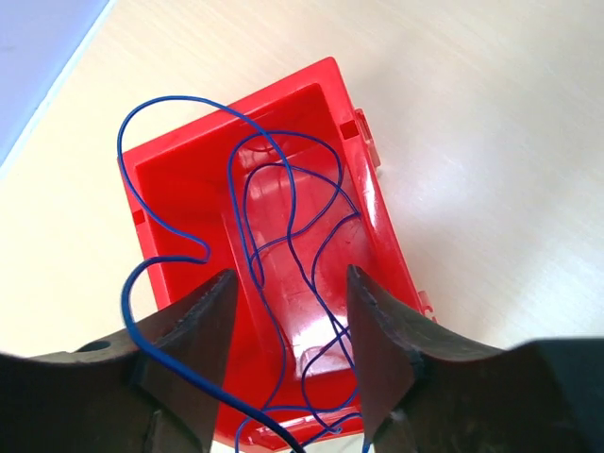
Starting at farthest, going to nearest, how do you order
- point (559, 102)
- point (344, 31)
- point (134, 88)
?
point (134, 88), point (344, 31), point (559, 102)

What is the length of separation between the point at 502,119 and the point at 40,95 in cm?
35.4

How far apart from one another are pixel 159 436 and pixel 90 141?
0.29 m

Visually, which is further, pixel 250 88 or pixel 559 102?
pixel 250 88

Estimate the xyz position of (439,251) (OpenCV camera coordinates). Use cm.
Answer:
(8.2, 1.4, 22.6)

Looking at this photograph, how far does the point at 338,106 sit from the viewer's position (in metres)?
0.17

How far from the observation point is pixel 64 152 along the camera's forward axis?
0.30 metres

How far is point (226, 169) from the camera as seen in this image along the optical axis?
22.9 centimetres

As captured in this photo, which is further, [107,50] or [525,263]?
[107,50]

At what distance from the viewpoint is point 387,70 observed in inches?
9.39

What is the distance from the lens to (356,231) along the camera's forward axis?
236 millimetres

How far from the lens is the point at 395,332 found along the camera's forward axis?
83 millimetres

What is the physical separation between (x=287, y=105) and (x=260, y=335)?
0.486 ft

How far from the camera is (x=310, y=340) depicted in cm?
24.3

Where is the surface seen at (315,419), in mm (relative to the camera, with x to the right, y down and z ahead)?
(6, 101, 196)

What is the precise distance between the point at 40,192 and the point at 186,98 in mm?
153

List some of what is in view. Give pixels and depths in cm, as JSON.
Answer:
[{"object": "red bin", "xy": [169, 179], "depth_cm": 20.9}]

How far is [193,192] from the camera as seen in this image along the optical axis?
0.747ft
